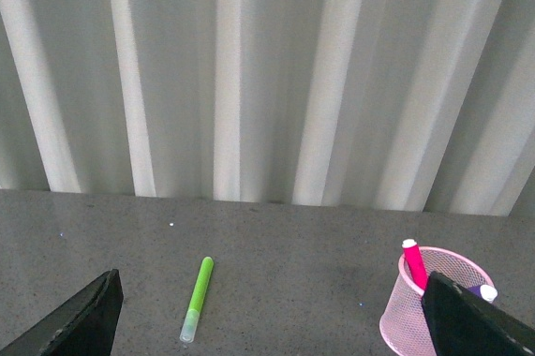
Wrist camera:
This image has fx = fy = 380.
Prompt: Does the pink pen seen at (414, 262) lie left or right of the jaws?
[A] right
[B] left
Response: A

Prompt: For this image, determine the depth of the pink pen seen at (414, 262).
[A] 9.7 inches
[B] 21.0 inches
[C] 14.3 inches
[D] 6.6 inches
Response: C

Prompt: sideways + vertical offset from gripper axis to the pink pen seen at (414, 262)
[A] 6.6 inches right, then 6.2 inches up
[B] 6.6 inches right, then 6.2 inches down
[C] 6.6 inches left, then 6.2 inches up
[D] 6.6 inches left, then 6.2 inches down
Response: B

